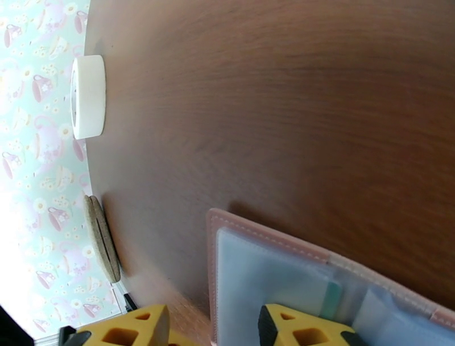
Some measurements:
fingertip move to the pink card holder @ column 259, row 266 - Right by 0.013 meters, up by 0.010 meters and forward by 0.015 meters.
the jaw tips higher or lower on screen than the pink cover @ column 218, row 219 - Lower.
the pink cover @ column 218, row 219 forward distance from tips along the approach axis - 0.039 meters.
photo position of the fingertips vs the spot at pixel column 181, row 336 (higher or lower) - Higher.
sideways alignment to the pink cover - Left by 0.005 meters.
